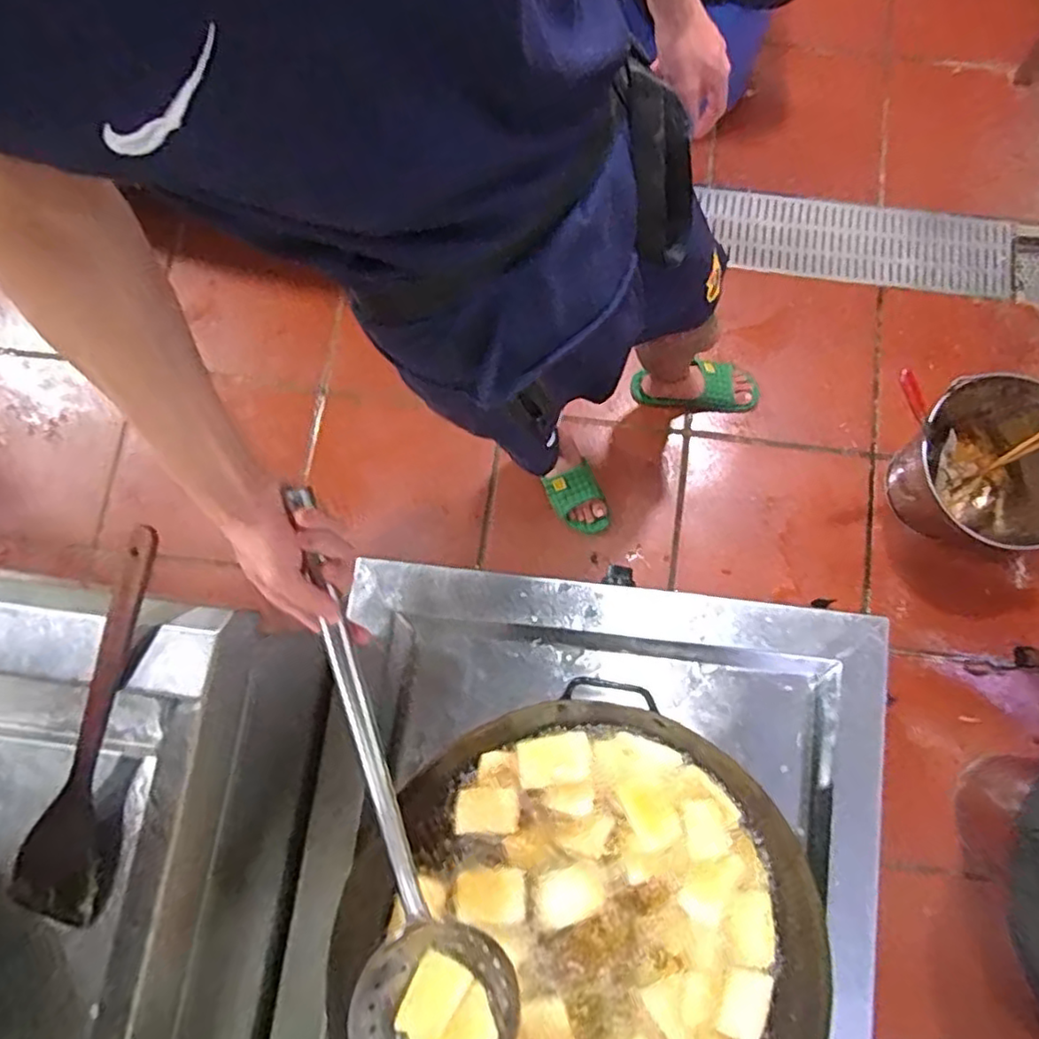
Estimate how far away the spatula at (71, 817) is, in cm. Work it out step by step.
Opposite edges: (141, 525), (73, 928)
Actual size: about 37.0 cm
Size in pixels = sqrt((141 - 73)^2 + (928 - 525)^2) = 409 px
Focal length: about 680 px
Distance from the camera = focal length * actual size / size in pixels = 680 * 37.0 / 409 = 61.5 cm
